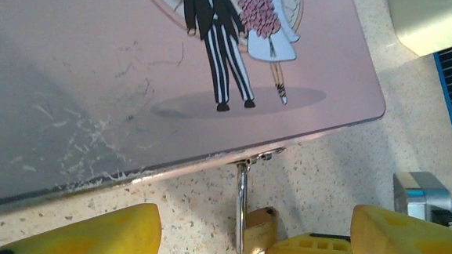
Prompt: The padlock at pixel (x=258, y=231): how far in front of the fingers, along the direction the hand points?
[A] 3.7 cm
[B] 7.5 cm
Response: [B] 7.5 cm

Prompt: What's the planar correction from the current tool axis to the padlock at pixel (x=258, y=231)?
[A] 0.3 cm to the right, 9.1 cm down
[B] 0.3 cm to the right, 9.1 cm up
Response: [A] 0.3 cm to the right, 9.1 cm down

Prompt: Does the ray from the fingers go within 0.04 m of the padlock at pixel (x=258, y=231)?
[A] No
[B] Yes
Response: [A] No

